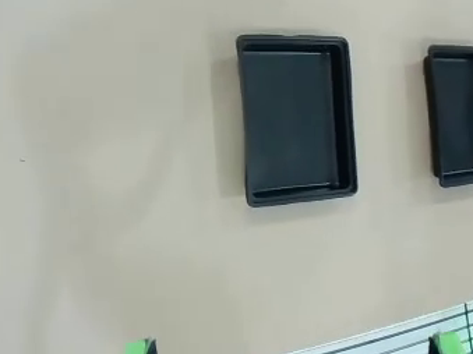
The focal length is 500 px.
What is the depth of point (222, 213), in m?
0.569
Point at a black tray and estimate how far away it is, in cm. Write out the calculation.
Pixel: (295, 75)
Edge pixels: (292, 36), (302, 201)
Size in the image = √((302 - 292)² + (201 - 36)²) = 165 px
Real size ≈ 18.9 cm
Distance from the camera = focal length · real size / size in the image = 500 · 18.9 / 165 = 57.3 cm
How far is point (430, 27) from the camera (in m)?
0.656
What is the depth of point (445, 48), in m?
0.634
